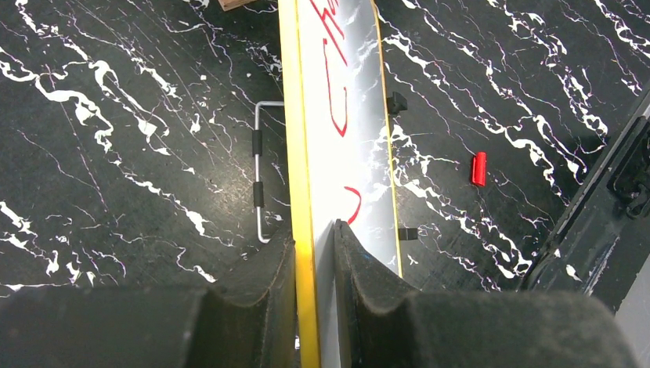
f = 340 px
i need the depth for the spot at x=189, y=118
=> Around 357 mm.
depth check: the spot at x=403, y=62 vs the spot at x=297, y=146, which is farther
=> The spot at x=403, y=62 lies farther out.
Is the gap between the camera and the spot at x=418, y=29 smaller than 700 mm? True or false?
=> True
